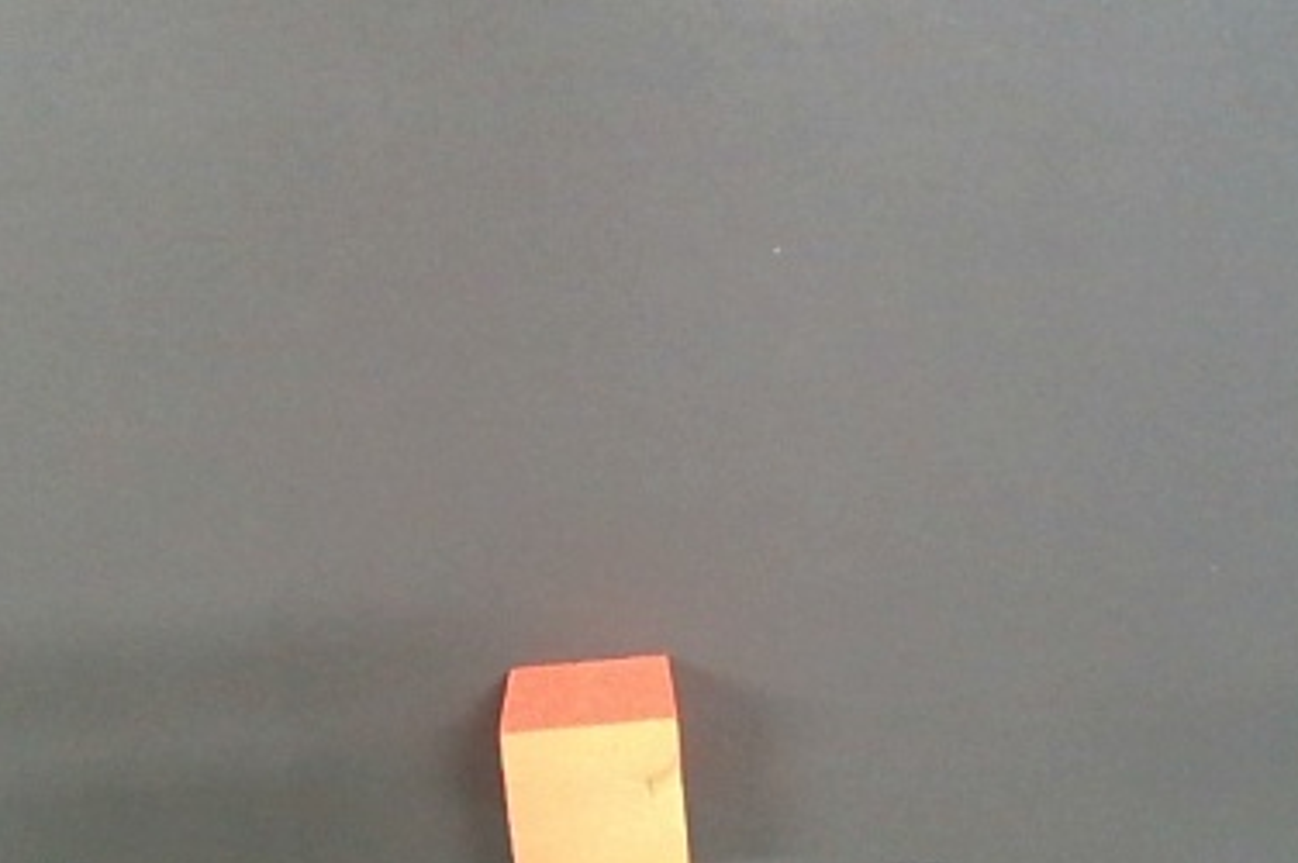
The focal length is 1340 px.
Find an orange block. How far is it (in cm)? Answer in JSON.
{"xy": [592, 730], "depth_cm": 45.5}
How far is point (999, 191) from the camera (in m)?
0.472
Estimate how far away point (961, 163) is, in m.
0.471
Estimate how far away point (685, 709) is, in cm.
51.2
